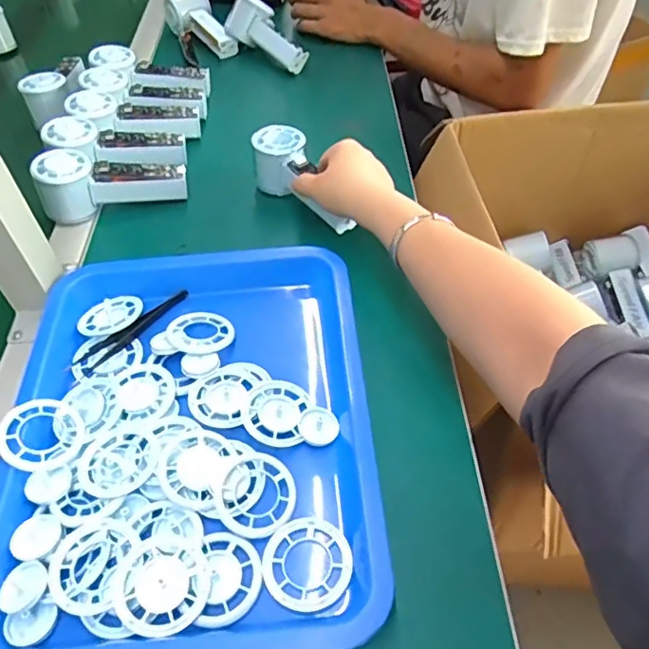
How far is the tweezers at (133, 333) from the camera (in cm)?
50.1
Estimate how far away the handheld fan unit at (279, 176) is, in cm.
59.6
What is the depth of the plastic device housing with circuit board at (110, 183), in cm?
61.1
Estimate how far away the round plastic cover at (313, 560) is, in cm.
37.5
